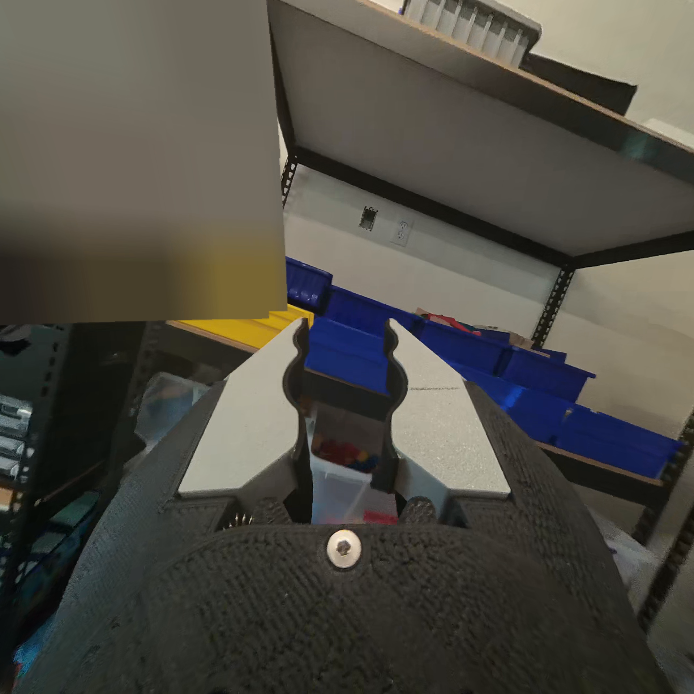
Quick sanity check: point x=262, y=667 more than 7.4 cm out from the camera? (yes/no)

No.

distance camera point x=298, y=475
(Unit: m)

0.074

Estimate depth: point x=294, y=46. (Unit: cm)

62.1

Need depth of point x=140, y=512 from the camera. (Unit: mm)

62

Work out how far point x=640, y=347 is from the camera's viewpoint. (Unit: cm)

128.6

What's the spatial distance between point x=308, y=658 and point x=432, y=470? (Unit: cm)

3.9

